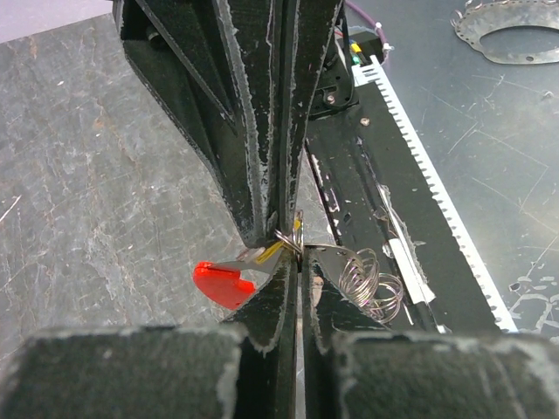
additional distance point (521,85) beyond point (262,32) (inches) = 14
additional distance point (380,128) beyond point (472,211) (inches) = 3
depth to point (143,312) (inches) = 16
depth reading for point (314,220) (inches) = 16
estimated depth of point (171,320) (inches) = 15
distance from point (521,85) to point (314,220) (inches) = 12
